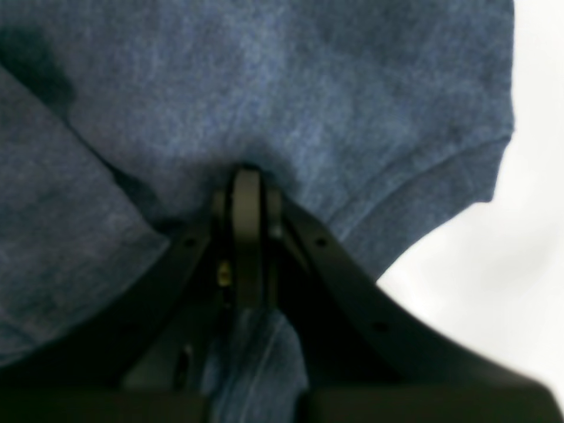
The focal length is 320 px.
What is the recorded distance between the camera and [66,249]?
10.6cm

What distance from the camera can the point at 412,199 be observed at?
13.5 cm

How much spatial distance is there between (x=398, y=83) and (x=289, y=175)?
0.053m

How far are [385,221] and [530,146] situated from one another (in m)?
0.075

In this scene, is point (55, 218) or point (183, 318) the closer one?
point (183, 318)

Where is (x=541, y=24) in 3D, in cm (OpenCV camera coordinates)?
(10.9, -7.9, 14.3)

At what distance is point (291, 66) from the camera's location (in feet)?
0.372

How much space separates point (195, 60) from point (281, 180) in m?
0.050

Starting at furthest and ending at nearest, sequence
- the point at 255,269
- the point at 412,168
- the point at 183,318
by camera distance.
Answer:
the point at 412,168, the point at 255,269, the point at 183,318

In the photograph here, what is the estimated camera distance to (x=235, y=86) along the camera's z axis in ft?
0.347

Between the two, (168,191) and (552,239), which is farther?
(552,239)

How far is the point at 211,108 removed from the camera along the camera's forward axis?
0.346 ft

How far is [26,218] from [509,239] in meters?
0.195

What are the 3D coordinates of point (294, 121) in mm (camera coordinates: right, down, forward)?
(4, -32, 116)

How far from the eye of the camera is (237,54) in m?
0.104

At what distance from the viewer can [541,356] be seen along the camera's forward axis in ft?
0.540

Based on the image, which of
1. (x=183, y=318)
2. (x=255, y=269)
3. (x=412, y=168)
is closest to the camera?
(x=183, y=318)

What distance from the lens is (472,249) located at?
15.2 centimetres

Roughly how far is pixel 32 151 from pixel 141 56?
0.149ft

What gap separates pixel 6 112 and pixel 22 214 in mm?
32

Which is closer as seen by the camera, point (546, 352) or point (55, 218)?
point (55, 218)

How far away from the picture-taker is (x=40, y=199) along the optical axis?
9.8 cm

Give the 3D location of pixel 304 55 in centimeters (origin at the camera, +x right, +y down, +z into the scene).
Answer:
(0.8, -5.5, 11.5)
